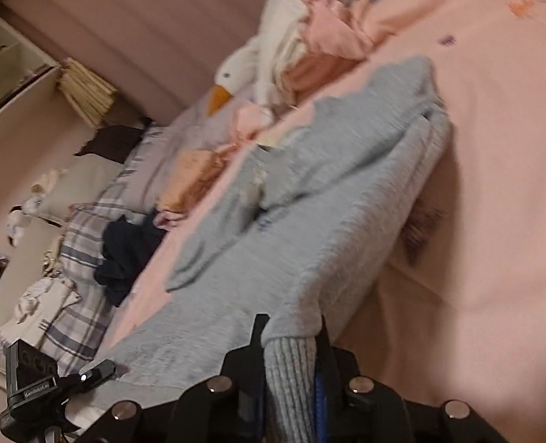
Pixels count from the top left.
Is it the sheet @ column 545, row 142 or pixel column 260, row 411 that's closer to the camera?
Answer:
Pixel column 260, row 411 sits closer.
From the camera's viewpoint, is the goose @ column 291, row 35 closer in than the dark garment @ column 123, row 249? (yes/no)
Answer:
yes
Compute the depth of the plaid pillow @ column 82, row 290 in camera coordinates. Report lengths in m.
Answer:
The depth is 0.833 m.
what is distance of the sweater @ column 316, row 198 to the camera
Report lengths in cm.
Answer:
31.5 cm, roughly.
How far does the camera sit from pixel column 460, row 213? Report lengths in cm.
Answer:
The depth is 17.3 cm.
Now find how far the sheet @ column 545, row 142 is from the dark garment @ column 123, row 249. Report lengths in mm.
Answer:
Around 838 mm.
